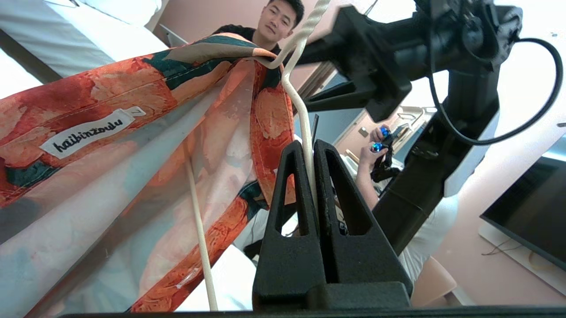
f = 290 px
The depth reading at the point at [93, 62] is 1.21 m.
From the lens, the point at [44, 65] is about 1.21 m away.
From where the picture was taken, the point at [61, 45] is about 1.19 m away.
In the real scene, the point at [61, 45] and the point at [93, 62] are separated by 0.14 m, point to point.
